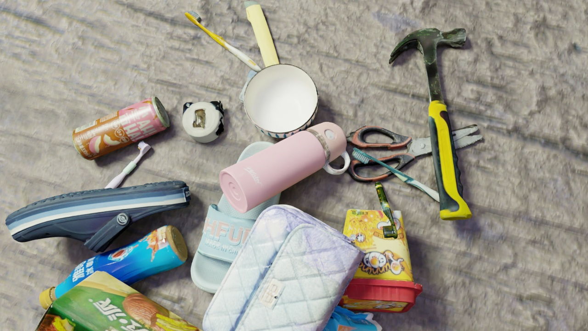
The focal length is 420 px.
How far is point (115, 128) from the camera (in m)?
0.67
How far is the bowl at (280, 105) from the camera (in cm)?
67.6
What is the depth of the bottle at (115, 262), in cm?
63.0
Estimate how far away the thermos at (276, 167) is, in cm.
61.2
